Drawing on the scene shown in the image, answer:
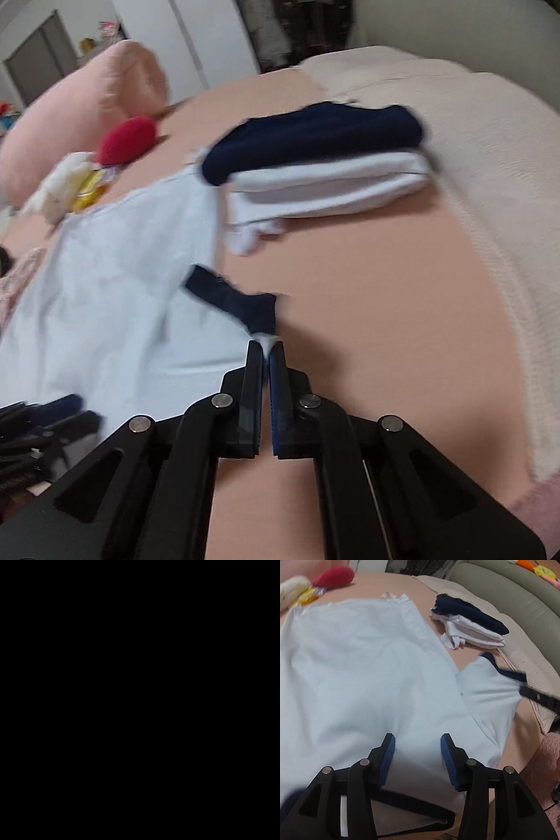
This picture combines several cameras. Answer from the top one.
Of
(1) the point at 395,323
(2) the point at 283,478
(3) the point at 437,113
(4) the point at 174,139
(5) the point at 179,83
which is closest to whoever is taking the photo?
(2) the point at 283,478

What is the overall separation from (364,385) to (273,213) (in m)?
0.18

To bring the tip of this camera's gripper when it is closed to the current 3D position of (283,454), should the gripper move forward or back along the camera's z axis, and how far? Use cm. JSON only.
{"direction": "back", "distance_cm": 6.2}

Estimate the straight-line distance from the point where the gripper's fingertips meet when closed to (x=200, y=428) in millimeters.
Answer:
64

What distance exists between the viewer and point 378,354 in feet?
0.61

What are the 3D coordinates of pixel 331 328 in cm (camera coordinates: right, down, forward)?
(4.2, 3.8, 20.7)

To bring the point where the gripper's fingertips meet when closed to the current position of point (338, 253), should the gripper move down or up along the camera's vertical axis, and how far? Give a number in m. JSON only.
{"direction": "up", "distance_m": 0.062}

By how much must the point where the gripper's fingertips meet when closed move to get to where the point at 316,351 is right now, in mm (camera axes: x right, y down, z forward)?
(38, 16, 70)

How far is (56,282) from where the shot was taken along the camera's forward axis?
12.21 inches

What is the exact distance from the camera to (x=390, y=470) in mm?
54

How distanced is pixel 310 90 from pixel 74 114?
30.50 inches

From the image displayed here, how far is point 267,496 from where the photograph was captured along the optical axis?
138 millimetres

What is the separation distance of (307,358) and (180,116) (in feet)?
2.83

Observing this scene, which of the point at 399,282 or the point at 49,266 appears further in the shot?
the point at 49,266

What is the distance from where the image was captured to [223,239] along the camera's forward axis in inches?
11.53

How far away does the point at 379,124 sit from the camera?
8.52 inches

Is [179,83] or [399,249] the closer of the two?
[399,249]

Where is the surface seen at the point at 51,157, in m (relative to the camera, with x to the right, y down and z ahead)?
(-0.835, -0.464, 0.630)

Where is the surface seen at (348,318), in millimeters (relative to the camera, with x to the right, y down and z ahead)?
(55, 31, 208)

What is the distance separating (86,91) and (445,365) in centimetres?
110.1

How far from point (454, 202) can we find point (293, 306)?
0.21m

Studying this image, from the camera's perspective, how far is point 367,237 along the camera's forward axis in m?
0.25

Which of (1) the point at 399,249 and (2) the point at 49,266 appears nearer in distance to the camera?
(1) the point at 399,249

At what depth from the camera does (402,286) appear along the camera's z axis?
0.21 metres

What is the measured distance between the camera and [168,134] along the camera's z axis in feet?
2.03

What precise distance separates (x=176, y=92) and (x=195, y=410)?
7.503 ft

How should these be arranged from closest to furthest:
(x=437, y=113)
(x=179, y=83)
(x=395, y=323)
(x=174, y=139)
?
1. (x=395, y=323)
2. (x=437, y=113)
3. (x=174, y=139)
4. (x=179, y=83)
